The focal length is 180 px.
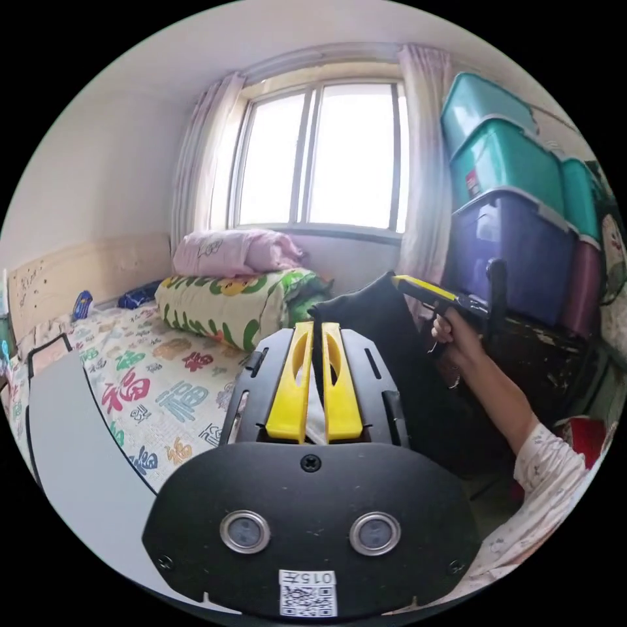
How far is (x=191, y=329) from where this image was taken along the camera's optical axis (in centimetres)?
135.7

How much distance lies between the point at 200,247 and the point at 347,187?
179.5 cm

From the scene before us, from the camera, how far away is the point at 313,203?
2129mm

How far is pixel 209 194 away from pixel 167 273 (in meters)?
1.68

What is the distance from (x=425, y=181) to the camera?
114.8 centimetres

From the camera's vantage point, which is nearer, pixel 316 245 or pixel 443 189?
pixel 443 189

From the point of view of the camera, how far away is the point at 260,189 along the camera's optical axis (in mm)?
2286

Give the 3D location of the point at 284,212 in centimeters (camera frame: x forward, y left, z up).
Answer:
(229.7, 46.5, 150.4)

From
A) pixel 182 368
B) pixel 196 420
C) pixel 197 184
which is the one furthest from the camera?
pixel 197 184

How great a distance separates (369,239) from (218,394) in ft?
5.98

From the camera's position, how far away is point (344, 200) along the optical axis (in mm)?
1977

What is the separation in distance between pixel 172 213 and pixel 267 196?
164.8 centimetres

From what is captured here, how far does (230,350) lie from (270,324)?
453 millimetres

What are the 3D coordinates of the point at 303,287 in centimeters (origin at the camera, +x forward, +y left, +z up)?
(135.9, 10.7, 24.5)

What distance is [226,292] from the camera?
1.23 metres

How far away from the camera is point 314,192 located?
206.7cm

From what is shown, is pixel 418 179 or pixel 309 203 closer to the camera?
pixel 418 179

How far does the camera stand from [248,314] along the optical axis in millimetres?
1137

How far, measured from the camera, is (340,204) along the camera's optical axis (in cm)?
200.8

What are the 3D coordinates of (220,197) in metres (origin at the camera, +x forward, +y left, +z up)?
(2.221, 1.489, 1.880)

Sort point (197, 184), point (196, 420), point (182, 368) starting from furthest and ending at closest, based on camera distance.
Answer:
1. point (197, 184)
2. point (182, 368)
3. point (196, 420)

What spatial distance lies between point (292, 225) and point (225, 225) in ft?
4.07
